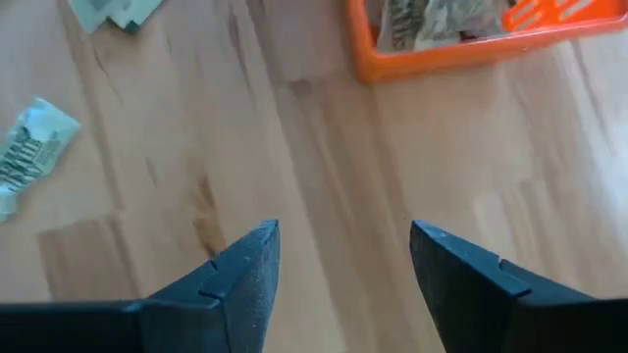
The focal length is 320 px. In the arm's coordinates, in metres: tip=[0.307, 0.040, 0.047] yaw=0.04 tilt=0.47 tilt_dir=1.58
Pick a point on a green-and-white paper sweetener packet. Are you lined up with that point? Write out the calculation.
Green-and-white paper sweetener packet: at (42, 133)
Spot straight below the gripper: (336, 225)
Gap right in the image ≈ -0.149 m
Gap up in the image ≈ 0.046 m
Image right, in the arm's axes = (cos(yaw), sin(yaw)) = (cos(0.04), sin(0.04)) = (0.999, 0.040)
Image up, in the arm's axes = (-sin(yaw), cos(yaw)) = (-0.040, 0.999)
Move = gap right × image right + gap up × image up = -0.149 × (0.999, 0.040) + 0.046 × (-0.040, 0.999) = (-0.151, 0.040) m
New position = tip + move = (0.307, 0.040) + (-0.151, 0.040) = (0.156, 0.080) m
Length of the move = √((-0.151)² + 0.040²) = 0.156 m
Lined up (within 0.02 m)? 0.156 ≥ 0.02, so no
